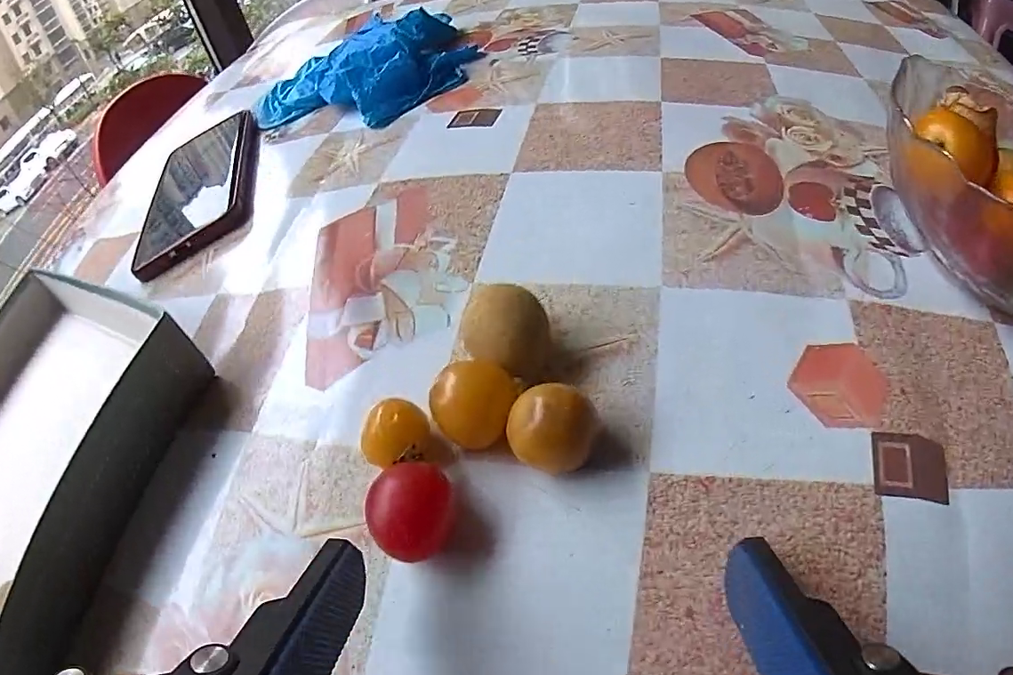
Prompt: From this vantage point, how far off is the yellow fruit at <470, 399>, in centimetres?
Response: around 13.8 centimetres

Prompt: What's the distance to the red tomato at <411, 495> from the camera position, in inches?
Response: around 4.9 inches

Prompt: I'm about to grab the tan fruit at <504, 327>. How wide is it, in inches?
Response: around 1.0 inches

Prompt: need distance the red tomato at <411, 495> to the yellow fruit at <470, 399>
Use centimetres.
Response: around 2.9 centimetres

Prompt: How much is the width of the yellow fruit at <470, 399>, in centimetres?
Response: around 2.1 centimetres

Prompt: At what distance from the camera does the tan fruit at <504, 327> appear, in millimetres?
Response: around 144 millimetres

